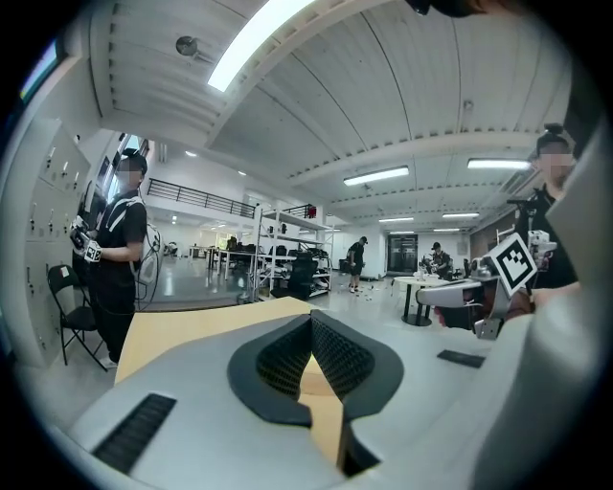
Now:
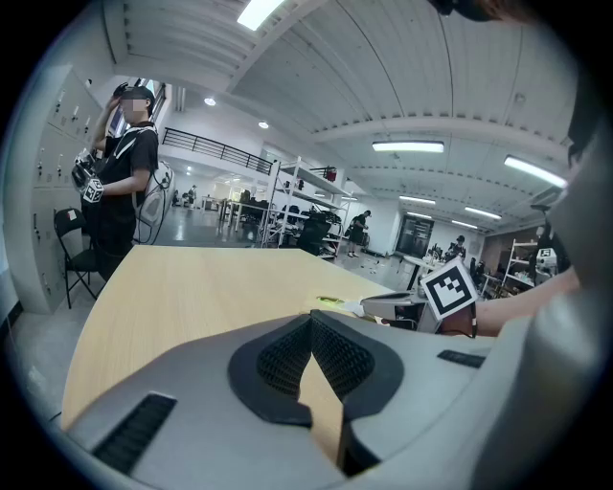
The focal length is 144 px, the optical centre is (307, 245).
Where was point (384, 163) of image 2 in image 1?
[358, 194]
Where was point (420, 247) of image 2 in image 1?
[411, 261]
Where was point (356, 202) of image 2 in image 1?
[340, 232]
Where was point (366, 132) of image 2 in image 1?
[336, 171]
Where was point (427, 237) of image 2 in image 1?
[415, 251]
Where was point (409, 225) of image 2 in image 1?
[395, 243]
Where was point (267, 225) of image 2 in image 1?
[257, 270]
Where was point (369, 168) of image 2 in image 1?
[345, 201]
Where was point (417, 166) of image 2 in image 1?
[388, 190]
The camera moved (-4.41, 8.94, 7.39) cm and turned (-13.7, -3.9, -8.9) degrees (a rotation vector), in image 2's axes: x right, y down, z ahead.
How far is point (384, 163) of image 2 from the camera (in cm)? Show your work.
In image 1: (358, 194)
Lens distortion: too large to triangulate
Estimated depth ~ 309.2 cm
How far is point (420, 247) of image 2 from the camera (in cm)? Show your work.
In image 1: (411, 261)
Lens distortion: too large to triangulate
Estimated depth ~ 505.1 cm
